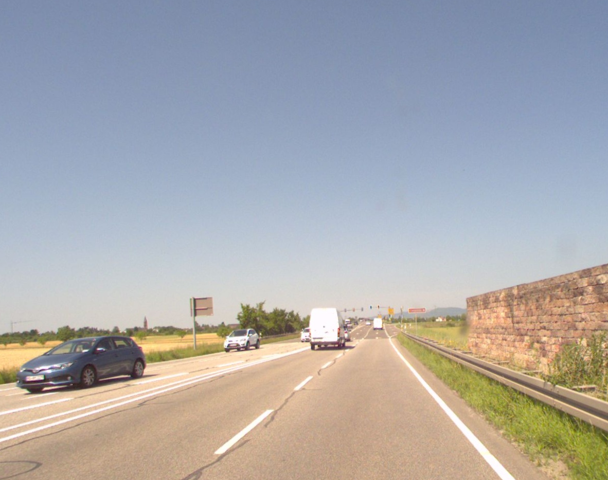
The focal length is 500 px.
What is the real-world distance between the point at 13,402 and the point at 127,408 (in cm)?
404

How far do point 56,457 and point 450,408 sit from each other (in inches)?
234

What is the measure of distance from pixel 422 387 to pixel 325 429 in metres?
4.93

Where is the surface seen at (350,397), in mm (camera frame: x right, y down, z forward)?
(999, 3270, 10113)

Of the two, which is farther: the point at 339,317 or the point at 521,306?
the point at 339,317

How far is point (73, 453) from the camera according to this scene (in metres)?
6.34

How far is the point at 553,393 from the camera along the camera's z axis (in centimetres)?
583

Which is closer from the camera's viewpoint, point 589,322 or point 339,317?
point 589,322

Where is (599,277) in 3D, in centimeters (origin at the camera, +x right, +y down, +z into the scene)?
(493, 59, 777)

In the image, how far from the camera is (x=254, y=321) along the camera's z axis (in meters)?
73.6

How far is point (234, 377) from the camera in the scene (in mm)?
15276

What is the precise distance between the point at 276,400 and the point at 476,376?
4.29 meters

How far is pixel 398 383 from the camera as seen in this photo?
12239 millimetres

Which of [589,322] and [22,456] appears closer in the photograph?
[22,456]

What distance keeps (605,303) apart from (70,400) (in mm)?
11252

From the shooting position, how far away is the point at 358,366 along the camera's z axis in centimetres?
1794

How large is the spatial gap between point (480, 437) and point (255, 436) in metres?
3.08

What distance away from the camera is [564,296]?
916 cm

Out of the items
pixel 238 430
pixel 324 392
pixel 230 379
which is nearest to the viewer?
pixel 238 430

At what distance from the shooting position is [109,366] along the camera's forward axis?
50.4ft

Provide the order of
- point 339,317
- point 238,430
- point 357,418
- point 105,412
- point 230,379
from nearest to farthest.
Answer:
point 238,430, point 357,418, point 105,412, point 230,379, point 339,317

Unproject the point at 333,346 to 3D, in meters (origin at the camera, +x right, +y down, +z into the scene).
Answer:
(1.97, 6.64, 30.95)

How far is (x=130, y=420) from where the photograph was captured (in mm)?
8601
